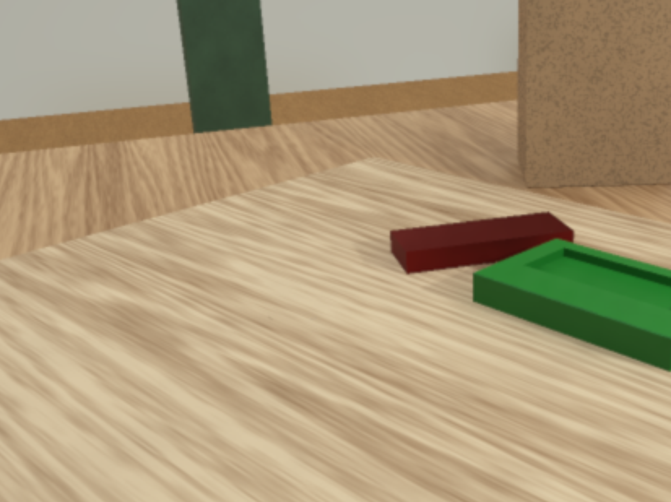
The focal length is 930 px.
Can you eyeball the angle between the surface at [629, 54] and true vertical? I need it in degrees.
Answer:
0°
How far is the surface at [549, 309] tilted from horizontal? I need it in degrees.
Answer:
89°
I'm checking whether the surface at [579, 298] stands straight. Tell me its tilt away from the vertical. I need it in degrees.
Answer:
89°
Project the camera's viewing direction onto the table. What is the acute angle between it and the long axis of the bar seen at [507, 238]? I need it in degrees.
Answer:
81°
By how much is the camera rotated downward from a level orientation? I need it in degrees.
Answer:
20°
